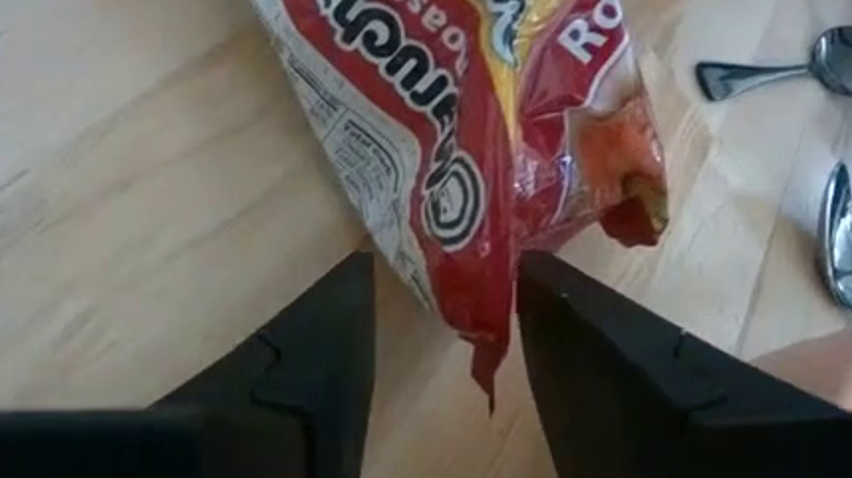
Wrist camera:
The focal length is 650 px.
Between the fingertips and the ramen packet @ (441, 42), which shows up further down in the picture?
the fingertips
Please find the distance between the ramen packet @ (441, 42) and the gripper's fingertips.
4.0 centimeters
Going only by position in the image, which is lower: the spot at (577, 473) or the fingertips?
the spot at (577, 473)
